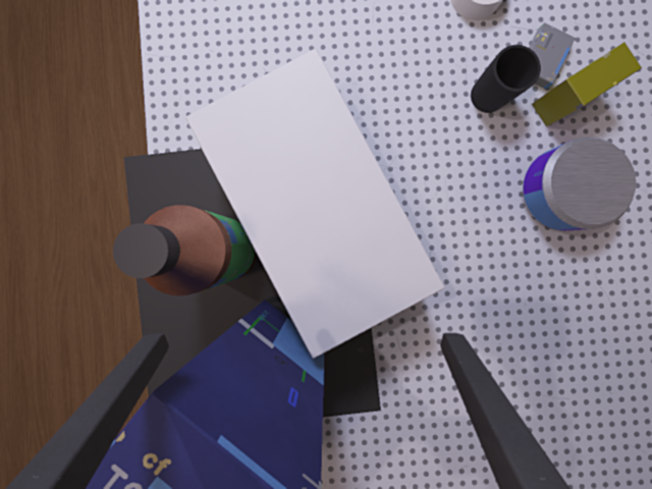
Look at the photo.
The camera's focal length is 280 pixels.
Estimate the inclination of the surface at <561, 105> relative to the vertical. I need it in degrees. 0°
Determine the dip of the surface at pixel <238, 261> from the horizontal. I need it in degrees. 90°
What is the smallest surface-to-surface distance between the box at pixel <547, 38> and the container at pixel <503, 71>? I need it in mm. 16 millimetres
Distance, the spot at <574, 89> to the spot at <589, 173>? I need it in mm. 76 millimetres
